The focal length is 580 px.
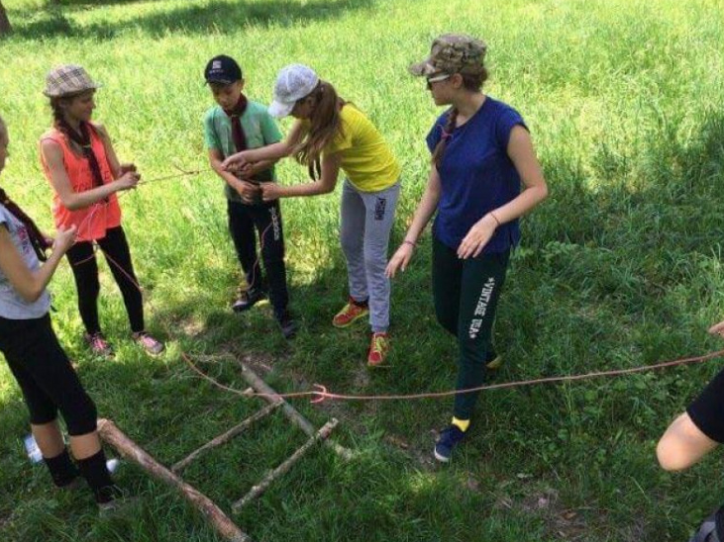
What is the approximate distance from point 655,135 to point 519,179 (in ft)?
10.5

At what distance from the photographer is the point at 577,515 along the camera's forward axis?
2.76 metres

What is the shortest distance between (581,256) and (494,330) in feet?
3.09

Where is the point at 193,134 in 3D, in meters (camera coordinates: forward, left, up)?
(6.98, 2.02, 1.64)

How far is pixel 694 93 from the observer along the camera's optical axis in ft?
18.4

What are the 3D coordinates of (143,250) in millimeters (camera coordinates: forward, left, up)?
(5093, 1912, 177)

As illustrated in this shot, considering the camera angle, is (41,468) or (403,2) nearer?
(41,468)

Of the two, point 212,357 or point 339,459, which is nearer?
point 339,459

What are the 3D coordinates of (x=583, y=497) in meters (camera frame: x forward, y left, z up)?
(2.79, -1.06, -1.09)

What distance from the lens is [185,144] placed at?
22.5 ft

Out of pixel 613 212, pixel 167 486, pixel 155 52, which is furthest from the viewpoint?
pixel 155 52

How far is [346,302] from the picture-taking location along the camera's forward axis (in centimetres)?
435

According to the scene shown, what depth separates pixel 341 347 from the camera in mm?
3897

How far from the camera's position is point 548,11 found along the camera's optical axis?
9.72 m

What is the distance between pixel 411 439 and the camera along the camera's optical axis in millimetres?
3249

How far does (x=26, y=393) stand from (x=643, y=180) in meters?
4.59

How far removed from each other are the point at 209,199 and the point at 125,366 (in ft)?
6.56

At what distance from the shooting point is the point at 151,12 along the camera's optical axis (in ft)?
55.4

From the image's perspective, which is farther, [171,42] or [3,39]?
[3,39]

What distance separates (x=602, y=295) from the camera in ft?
12.9

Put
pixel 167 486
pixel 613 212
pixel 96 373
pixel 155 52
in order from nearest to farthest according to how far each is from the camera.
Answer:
pixel 167 486
pixel 96 373
pixel 613 212
pixel 155 52

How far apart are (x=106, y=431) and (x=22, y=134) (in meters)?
5.97

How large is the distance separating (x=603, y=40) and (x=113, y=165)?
20.7ft
